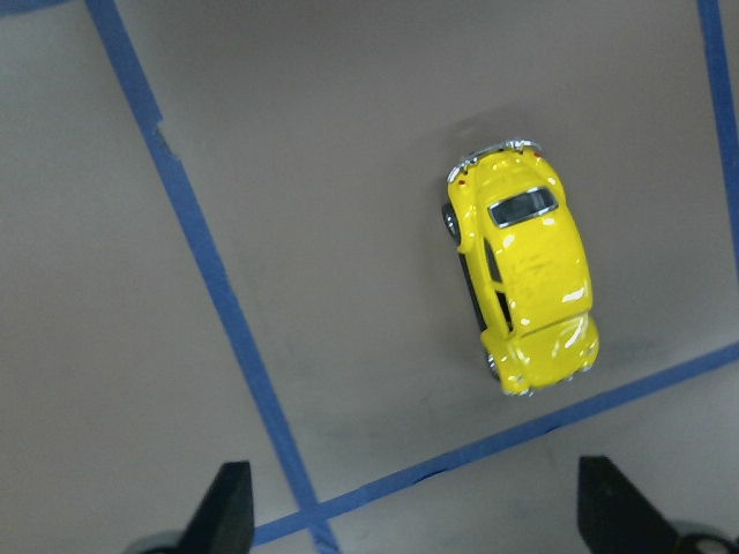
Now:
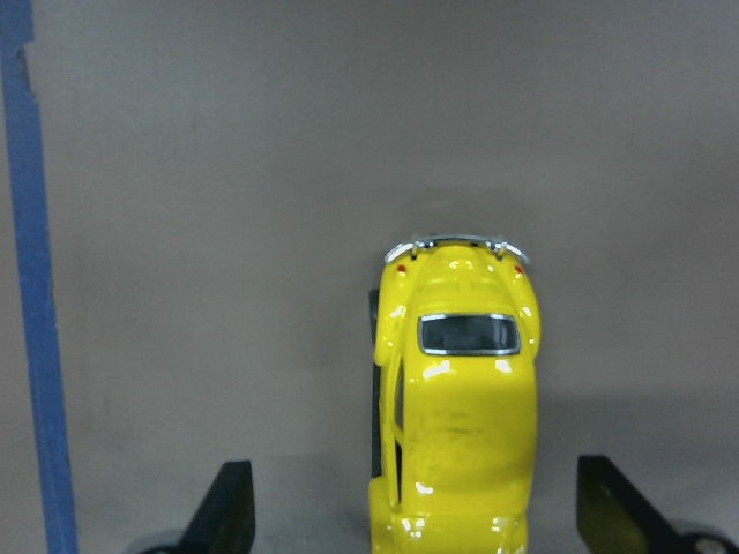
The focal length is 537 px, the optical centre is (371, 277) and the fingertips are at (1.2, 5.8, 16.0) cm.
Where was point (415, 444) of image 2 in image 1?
[514, 285]
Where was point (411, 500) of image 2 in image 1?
[521, 323]
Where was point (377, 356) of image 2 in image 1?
[463, 246]
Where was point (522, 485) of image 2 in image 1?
[587, 288]
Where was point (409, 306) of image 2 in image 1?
[477, 204]
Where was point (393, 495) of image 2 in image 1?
[504, 330]
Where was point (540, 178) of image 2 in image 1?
[530, 89]
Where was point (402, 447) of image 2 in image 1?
[504, 292]
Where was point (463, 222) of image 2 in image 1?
[487, 137]
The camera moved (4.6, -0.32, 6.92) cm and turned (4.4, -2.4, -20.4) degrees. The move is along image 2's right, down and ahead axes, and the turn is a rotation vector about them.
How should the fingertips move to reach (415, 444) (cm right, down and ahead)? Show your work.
Same point in image 1: (514, 285)
Lens distortion: small
Without the rotation = (514, 285) rotated by (-4.4, 2.4, 20.4) degrees = (520, 380)
Parallax in x = 520 - 415 = 105 px
Pixels from centre = 520 - 371 = 149 px
Depth = (focal length · move right - pixels from centre · move ahead) / parallax = (537 · 4.6 - 149 · 6.92) / 105 = (2470.2 - 1031.08) / 105 = 1439.12 / 105 = 13.7 cm
Right of the camera = (x - centre x) · depth / focal length = (415 - 371) · 13.7 / 537 = 1.1 cm
Down from the camera = (y - centre y) · depth / focal length = (444 - 277) · 13.7 / 537 = 4.3 cm
From the fingertips = (right, down, depth) - fingertips = (1.1, 4.3, 13.7) - (1.2, 5.8, 16.0) = (-0.1, -1.5, -2.3) cm
Between the fingers? maybe
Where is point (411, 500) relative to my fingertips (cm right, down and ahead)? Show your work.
Same point in image 1: (521, 323)
Lens distortion: small
Without the rotation = (521, 323) rotated by (-4.4, 2.4, 20.4) degrees = (514, 420)
Parallax in x = 514 - 411 = 103 px
Pixels from centre = 514 - 371 = 143 px
Depth = (focal length · move right - pixels from centre · move ahead) / parallax = (537 · 4.6 - 143 · 6.92) / 103 = (2470.2 - 989.56) / 103 = 1480.64 / 103 = 14.4 cm
Right of the camera = (x - centre x) · depth / focal length = (411 - 371) · 14.4 / 537 = 1.1 cm
Down from the camera = (y - centre y) · depth / focal length = (500 - 277) · 14.4 / 537 = 6.0 cm
From the fingertips = (right, down, depth) - fingertips = (1.1, 6.0, 14.4) - (1.2, 5.8, 16.0) = (-0.1, 0.2, -1.6) cm
Between the fingers? yes
